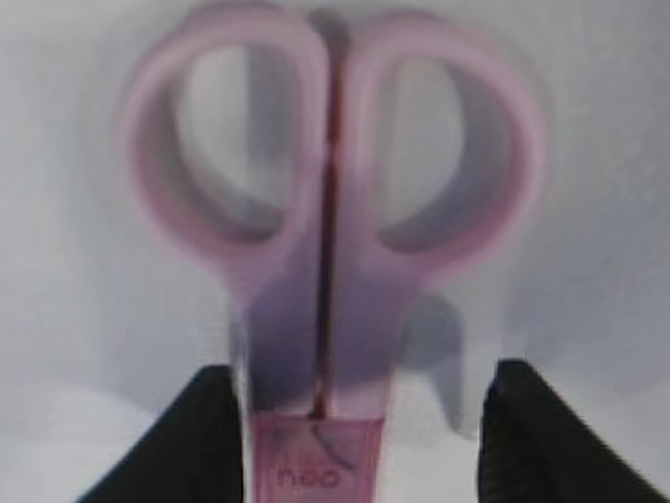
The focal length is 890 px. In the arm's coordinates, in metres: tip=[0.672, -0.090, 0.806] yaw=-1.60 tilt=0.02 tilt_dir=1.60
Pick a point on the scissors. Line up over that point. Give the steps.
Scissors: at (325, 220)
Going straight down, the gripper lands at: (356, 382)
Error right in the picture: about -0.005 m
Error up in the picture: about 0.022 m
Picture right, in the arm's axes = (cos(yaw), sin(yaw)) = (cos(-1.60), sin(-1.60)) = (-0.029, -1.000)
Picture up, in the arm's axes = (-sin(yaw), cos(yaw)) = (1.000, -0.029)
Move = error right * picture right + error up * picture up = -0.005 * (-0.029, -1.000) + 0.022 * (1.000, -0.029) = (0.022, 0.004) m
New position = tip + move = (0.672, -0.090) + (0.022, 0.004) = (0.694, -0.086) m
Distance to move = sqrt(0.022^2 + 0.004^2) = 0.022 m
Lined up before the move (within 0.02 m)? 0.022 >= 0.02, so no
